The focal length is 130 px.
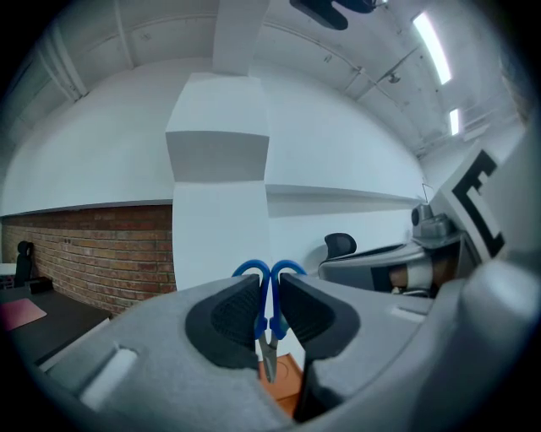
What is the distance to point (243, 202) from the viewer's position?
536 millimetres

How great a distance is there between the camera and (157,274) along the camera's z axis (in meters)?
0.523

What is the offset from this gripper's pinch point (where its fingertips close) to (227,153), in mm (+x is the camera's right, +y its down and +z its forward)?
(-173, -291, 352)

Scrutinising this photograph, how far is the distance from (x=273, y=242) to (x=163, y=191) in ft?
2.054

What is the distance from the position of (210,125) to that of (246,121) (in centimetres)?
14.1

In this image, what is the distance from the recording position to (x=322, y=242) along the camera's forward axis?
82.0 centimetres

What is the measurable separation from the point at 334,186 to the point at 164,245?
103.7 cm

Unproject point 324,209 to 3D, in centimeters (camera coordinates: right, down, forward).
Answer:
(38.3, -3.1, 85.9)

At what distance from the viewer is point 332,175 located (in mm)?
740

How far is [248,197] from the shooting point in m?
0.547

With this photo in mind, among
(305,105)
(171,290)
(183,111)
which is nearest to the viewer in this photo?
(183,111)

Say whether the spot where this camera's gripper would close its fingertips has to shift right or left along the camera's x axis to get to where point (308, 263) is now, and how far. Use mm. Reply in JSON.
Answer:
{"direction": "right", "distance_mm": 238}

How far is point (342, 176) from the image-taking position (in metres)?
0.770

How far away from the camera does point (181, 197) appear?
0.464 metres

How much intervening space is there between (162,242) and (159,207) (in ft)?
0.633

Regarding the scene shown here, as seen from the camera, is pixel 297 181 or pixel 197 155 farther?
pixel 297 181

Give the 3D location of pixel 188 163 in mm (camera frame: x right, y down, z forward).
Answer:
(-323, -202, 435)

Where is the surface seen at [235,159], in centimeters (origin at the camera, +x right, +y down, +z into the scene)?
(-13.9, -22.4, 48.3)

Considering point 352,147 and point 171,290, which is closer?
point 171,290

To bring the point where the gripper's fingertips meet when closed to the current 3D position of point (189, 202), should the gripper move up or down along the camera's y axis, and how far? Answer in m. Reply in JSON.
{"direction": "up", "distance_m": 0.103}

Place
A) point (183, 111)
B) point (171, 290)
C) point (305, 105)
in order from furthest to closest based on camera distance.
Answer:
point (305, 105), point (171, 290), point (183, 111)

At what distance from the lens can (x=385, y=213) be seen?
1.103 meters

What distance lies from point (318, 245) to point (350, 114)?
4.712ft

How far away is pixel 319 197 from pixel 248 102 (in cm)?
71.5

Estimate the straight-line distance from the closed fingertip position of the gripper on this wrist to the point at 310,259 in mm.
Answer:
756

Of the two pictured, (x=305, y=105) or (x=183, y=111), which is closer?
(x=183, y=111)

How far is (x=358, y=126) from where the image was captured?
3.357ft
